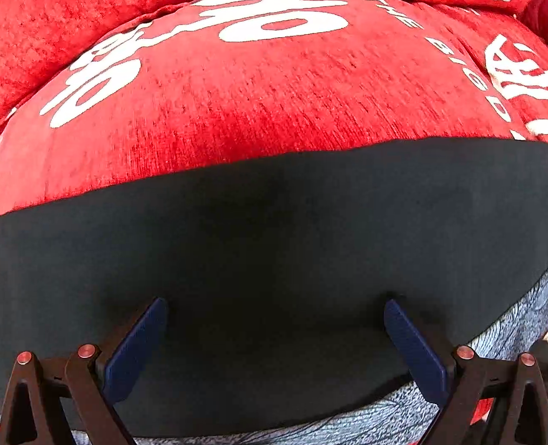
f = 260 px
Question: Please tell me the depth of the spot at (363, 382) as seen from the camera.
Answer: 9.0 centimeters.

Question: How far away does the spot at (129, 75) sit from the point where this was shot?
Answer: 18.2 centimeters.

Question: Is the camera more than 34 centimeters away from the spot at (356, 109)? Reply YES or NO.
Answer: NO.

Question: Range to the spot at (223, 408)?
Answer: 9.1 centimeters.

